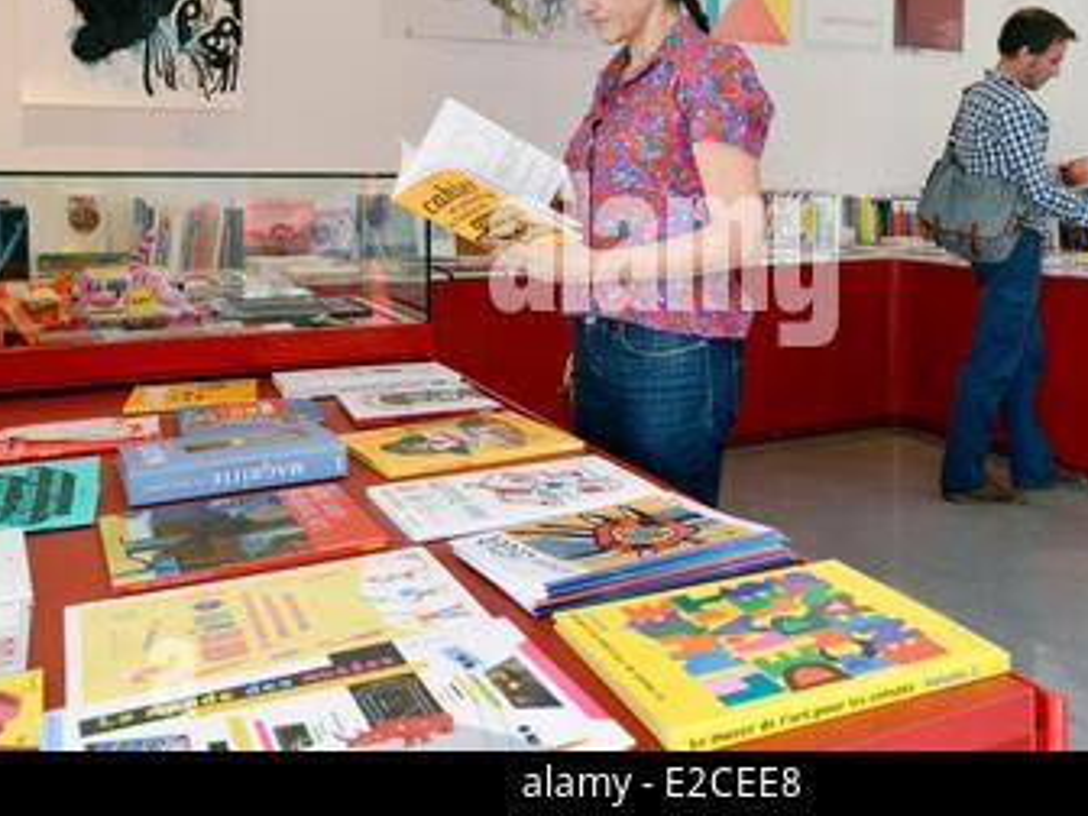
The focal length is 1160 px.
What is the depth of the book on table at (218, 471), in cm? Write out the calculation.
Opposite edges: (120, 478), (348, 446)
True span ≈ 29.1 cm
Span in the image = sqrt((348 - 120)^2 + (478 - 446)^2) = 230 px
Depth = focal length * true span / span in the image = 1160 * 29.1 / 230 = 146.8 cm
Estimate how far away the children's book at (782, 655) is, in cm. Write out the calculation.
Opposite edges: (554, 615), (1011, 669)
True span ≈ 37.4 cm
Span in the image = sqrt((1011 - 554)^2 + (669 - 615)^2) = 460 px
Depth = focal length * true span / span in the image = 1160 * 37.4 / 460 = 94.3 cm
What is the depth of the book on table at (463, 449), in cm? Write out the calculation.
Opposite edges: (353, 458), (559, 428)
True span ≈ 29.6 cm
Span in the image = sqrt((559 - 353)^2 + (458 - 428)^2) = 208 px
Depth = focal length * true span / span in the image = 1160 * 29.6 / 208 = 165.1 cm
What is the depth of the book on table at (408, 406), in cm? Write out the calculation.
Opposite edges: (341, 408), (494, 399)
True span ≈ 24.9 cm
Span in the image = sqrt((494 - 341)^2 + (408 - 399)^2) = 153 px
Depth = focal length * true span / span in the image = 1160 * 24.9 / 153 = 188.8 cm
